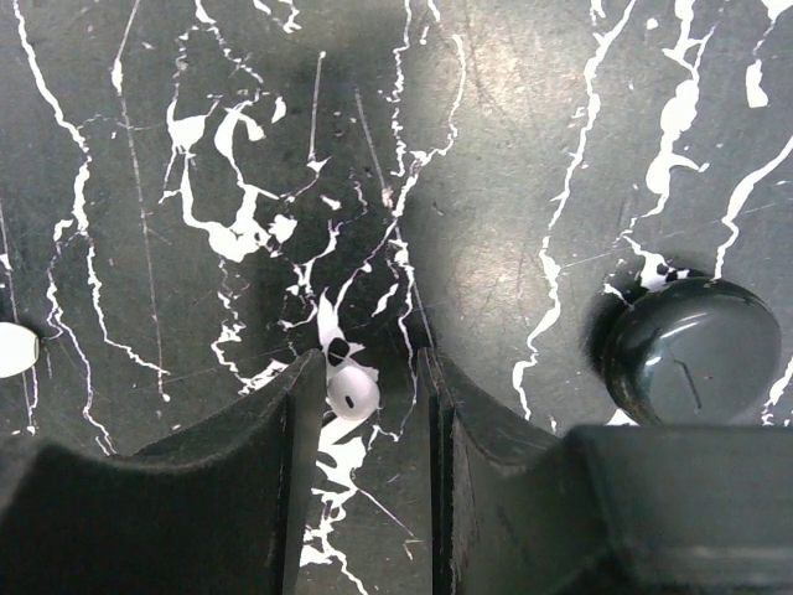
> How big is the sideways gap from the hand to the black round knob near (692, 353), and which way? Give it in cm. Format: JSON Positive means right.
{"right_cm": 8.9}
